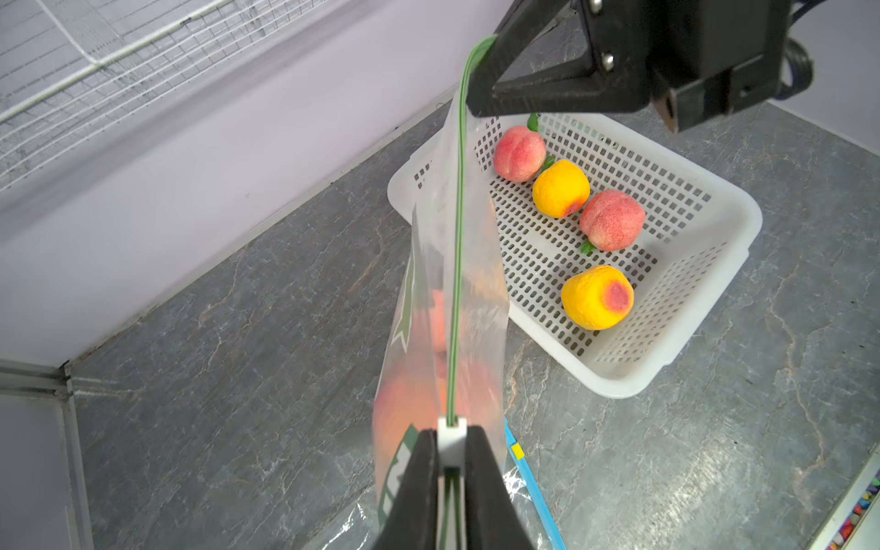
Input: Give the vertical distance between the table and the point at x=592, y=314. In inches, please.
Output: 2.5
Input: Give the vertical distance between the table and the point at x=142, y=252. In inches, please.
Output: 1.9
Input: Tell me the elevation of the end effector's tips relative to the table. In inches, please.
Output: 11.7
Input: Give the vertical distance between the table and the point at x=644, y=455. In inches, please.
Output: 0.0
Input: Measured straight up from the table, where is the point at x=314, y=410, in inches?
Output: 0.0
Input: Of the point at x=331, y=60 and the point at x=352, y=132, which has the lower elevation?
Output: point at x=352, y=132
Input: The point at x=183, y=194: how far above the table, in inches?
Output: 3.5
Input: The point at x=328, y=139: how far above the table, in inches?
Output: 1.5
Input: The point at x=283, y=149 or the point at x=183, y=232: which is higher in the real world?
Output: point at x=283, y=149
